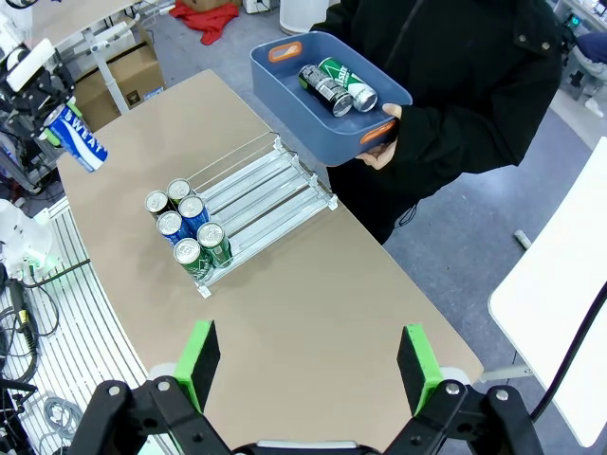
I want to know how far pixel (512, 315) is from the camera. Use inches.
28.7 in.
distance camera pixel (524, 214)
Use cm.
190.1 cm.
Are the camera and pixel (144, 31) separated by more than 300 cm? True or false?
False.
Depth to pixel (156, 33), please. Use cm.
248.2 cm.
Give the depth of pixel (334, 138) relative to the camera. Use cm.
51.1 cm.
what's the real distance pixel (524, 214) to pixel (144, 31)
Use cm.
278.8 cm.
